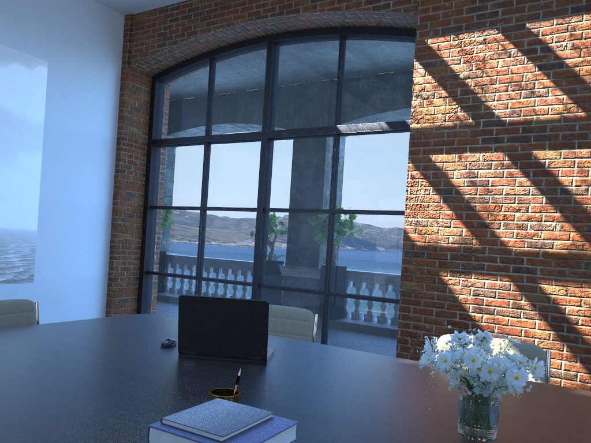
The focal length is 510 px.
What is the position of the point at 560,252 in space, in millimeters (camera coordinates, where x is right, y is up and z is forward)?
(1915, -80, 3692)

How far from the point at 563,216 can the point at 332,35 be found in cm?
289

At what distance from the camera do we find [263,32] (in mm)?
5547

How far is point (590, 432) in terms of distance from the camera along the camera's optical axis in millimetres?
1587

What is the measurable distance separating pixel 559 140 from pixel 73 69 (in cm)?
496

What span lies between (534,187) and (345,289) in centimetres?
202

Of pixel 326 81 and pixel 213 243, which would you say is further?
pixel 213 243

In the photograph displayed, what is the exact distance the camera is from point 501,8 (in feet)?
13.0

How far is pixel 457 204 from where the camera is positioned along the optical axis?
409 centimetres

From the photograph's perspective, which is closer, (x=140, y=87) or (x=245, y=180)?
(x=245, y=180)

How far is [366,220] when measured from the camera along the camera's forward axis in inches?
197

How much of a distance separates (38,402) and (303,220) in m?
4.00

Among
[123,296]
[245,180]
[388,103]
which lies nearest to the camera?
[388,103]

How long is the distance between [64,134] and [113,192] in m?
0.89

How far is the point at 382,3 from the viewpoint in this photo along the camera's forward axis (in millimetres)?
4517

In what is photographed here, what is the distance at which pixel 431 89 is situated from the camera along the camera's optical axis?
4.23 metres

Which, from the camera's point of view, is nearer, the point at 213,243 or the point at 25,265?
the point at 25,265

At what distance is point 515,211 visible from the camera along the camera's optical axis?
3864 mm

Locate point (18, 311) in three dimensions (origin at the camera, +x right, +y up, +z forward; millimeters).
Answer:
(-1574, -397, 2903)

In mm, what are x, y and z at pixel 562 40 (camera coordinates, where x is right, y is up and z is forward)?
(1952, 1476, 3739)

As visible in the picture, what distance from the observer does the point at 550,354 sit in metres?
2.48

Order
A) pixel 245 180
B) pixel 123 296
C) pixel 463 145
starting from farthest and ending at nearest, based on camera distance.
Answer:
pixel 123 296 → pixel 245 180 → pixel 463 145

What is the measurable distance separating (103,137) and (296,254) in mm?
2752
